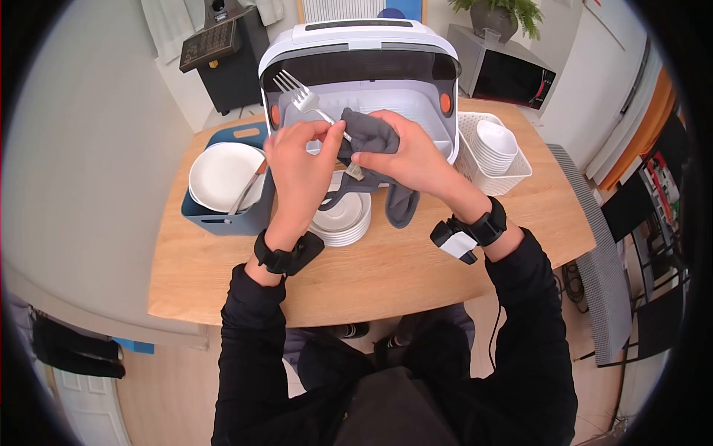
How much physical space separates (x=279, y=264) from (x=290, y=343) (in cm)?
43.6

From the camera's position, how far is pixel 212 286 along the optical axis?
37.7 cm

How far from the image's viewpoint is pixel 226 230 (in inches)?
14.50

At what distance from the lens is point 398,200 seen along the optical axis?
33.7 cm

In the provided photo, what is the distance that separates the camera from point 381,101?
53.7cm

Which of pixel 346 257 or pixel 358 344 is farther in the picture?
pixel 358 344

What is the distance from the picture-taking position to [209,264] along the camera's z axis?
15.60 inches

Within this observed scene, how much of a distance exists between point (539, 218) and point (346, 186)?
0.476 metres

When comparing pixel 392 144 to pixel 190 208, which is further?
pixel 190 208

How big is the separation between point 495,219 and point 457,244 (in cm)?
5.8

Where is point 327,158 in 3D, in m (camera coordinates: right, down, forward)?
(-0.023, -0.064, 0.246)

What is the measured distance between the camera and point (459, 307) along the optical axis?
2.117 ft

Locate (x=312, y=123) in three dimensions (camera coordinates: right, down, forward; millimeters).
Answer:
(-41, -107, 246)

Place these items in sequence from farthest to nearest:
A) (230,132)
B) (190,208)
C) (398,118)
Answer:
1. (230,132)
2. (190,208)
3. (398,118)

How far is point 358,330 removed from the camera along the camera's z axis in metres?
0.957

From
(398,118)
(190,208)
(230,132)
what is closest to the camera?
(398,118)

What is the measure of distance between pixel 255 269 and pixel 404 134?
24.4 cm

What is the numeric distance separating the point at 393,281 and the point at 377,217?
0.411 feet

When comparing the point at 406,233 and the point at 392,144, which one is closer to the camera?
the point at 392,144

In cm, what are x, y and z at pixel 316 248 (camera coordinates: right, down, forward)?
(-4.5, 4.3, 31.4)

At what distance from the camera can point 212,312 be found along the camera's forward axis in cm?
36.1

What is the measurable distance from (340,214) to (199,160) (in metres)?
0.328

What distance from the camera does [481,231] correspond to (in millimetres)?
225
